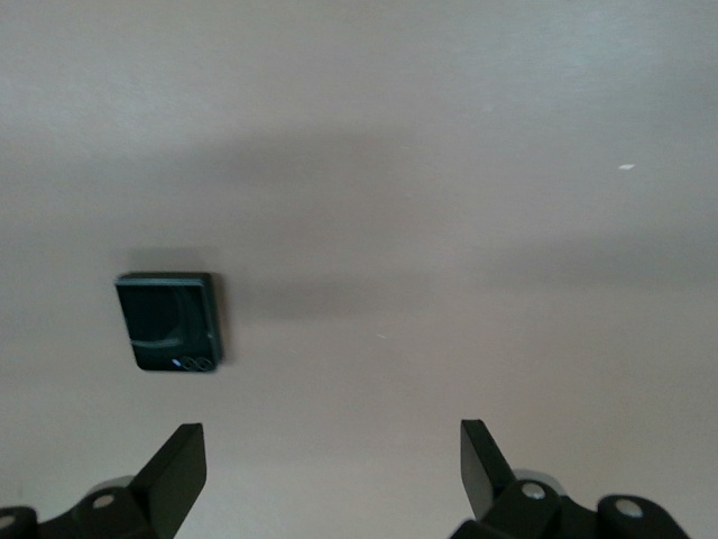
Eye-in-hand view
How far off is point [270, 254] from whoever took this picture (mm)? 323mm
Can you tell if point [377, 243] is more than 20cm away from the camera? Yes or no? yes
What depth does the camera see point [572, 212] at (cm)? 29cm
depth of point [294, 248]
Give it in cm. 32cm
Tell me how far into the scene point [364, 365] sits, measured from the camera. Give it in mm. 352mm
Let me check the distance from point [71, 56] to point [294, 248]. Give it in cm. 19cm
